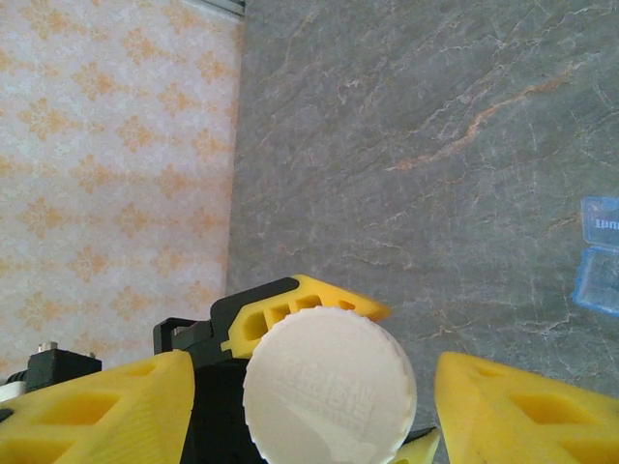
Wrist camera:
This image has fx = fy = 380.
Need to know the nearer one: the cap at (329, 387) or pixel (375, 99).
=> The cap at (329, 387).
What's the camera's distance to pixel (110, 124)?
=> 0.598 m.
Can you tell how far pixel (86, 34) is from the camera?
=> 0.564 m.
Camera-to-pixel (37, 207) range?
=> 0.548 m.
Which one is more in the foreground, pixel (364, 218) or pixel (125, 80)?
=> Pixel (364, 218).
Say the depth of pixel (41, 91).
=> 0.538 m.
